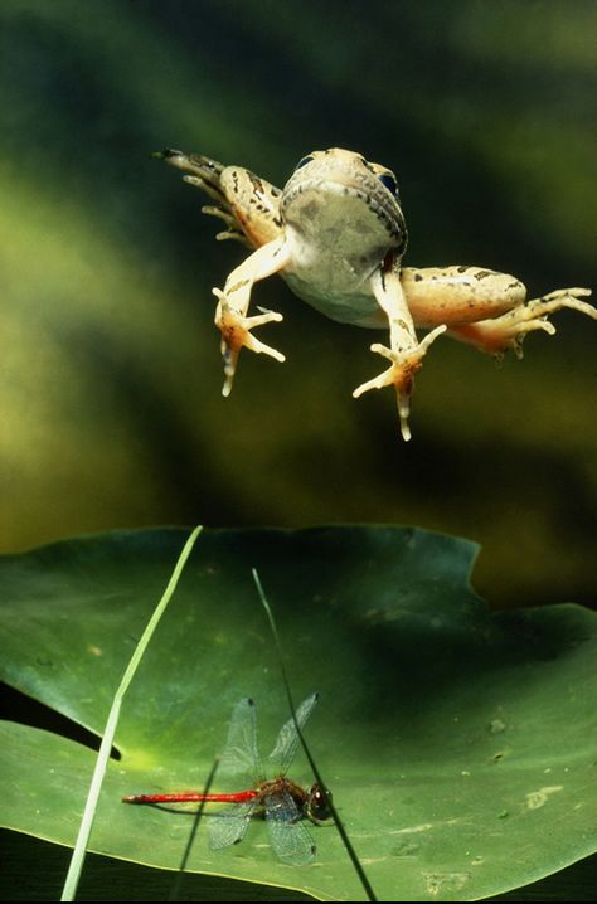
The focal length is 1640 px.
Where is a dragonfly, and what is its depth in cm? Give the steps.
Pixel: (263, 790)
Edge pixels: (226, 742), (311, 858)
Size in pixels = √((311 - 226)² + (858 - 742)²) = 144 px
Actual size ≈ 2.8 cm
Distance from the camera = focal length · actual size / size in pixels = 1640 · 2.8 / 144 = 31.9 cm
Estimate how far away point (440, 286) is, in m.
0.27
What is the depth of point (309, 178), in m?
0.25
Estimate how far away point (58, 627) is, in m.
0.39
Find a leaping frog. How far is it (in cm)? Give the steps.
Pixel: (357, 268)
Edge pixels: (156, 155), (595, 317)
Size in pixels = √((595 - 156)² + (317 - 155)²) = 468 px
Actual size ≈ 7.4 cm
Distance from the camera = focal length · actual size / size in pixels = 1640 · 7.4 / 468 = 25.9 cm
